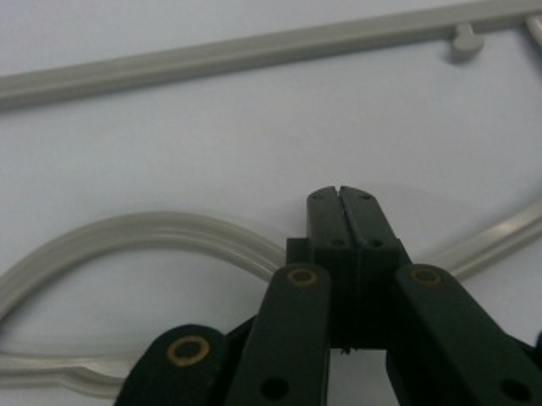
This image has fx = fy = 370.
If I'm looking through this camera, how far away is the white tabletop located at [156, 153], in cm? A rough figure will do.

13cm.

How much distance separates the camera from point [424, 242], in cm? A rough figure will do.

10cm.

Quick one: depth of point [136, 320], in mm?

102mm.

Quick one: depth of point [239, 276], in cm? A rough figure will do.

10cm.

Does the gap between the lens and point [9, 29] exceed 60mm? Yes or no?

Yes.

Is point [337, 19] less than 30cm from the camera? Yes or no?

Yes.

